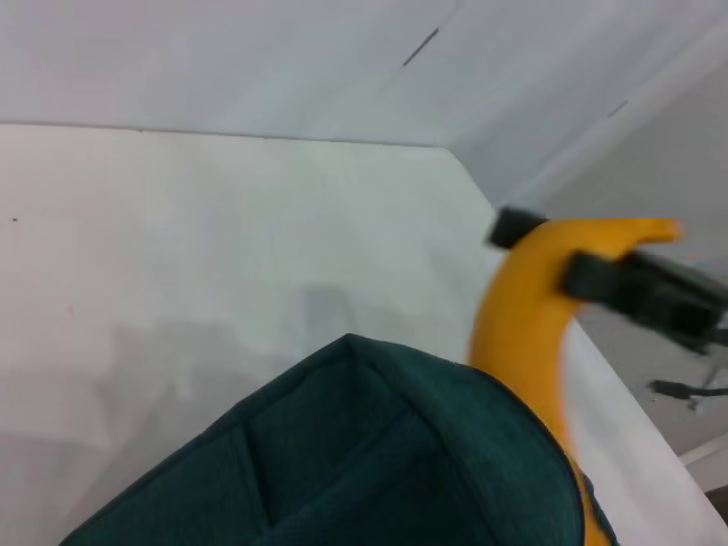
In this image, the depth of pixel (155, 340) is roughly 0.393 meters.
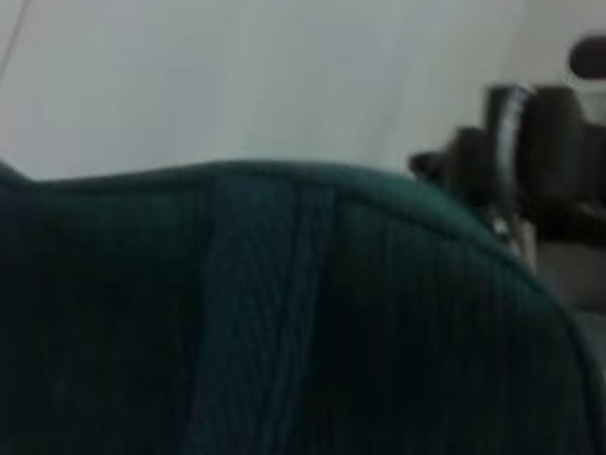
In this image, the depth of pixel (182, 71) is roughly 0.822 meters.
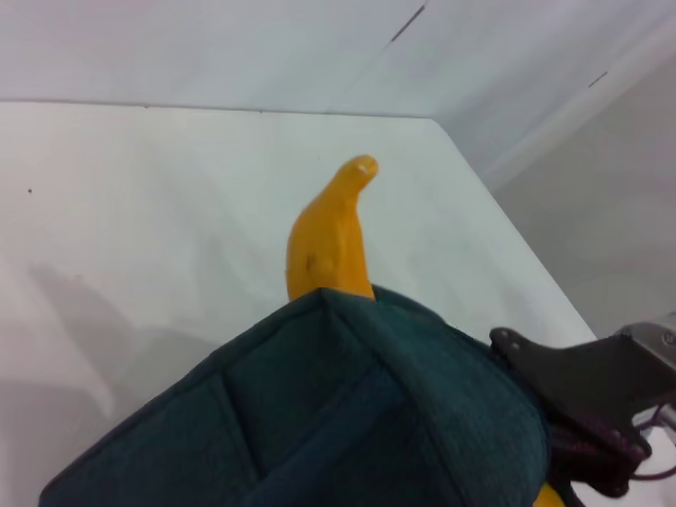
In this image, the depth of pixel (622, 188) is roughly 1.434 meters.
